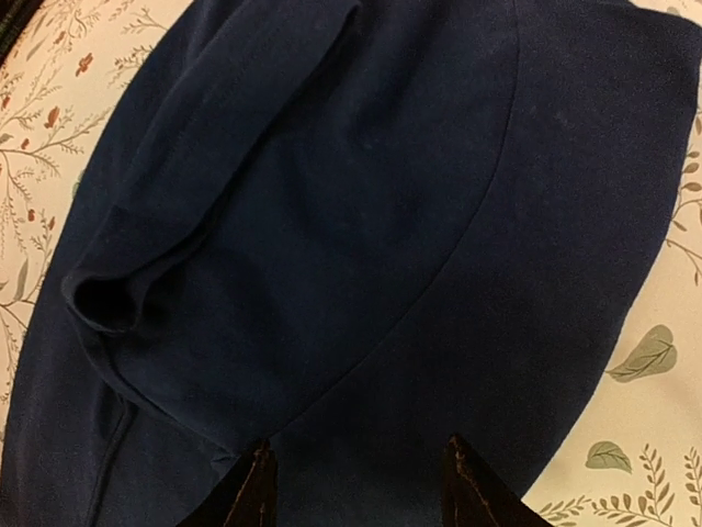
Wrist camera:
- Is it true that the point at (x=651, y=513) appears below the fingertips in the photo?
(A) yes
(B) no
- (A) yes
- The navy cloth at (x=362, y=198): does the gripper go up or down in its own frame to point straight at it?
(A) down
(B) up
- (B) up
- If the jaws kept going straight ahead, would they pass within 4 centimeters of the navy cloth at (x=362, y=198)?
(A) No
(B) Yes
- (A) No
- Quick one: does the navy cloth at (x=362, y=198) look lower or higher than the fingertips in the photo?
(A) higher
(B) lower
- (A) higher
